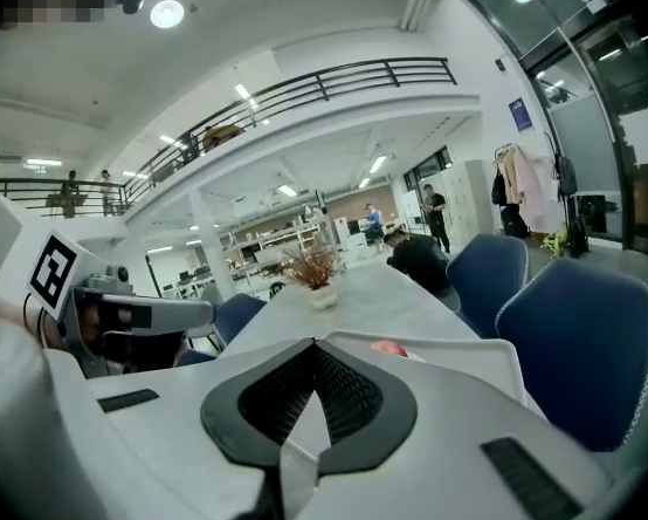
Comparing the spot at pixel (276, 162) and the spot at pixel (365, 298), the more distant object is the spot at pixel (276, 162).
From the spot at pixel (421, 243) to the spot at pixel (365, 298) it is 1.42 m.
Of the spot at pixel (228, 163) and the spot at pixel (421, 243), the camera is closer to the spot at pixel (421, 243).
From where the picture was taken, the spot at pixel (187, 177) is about 2.40 m away.
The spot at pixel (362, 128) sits 2.33 m from the camera.
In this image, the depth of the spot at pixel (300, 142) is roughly 2.27 m.
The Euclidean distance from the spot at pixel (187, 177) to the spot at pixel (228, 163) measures 0.86 m.
